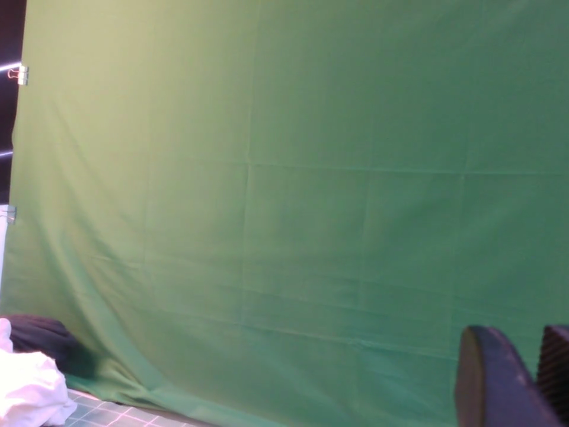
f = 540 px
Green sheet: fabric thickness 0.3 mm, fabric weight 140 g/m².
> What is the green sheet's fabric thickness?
0.3 mm
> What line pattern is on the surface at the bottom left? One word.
Grid
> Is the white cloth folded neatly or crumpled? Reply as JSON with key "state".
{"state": "crumpled"}
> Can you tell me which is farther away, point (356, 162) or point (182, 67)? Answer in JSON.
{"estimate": "point (182, 67)"}
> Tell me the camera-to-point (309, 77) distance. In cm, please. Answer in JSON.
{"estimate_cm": 75.6}
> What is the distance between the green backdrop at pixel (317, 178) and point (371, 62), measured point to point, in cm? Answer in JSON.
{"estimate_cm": 17.3}
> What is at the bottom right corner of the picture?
It is a pair of dark gripper fingers.
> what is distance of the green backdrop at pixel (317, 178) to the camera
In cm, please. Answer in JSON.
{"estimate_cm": 75.9}
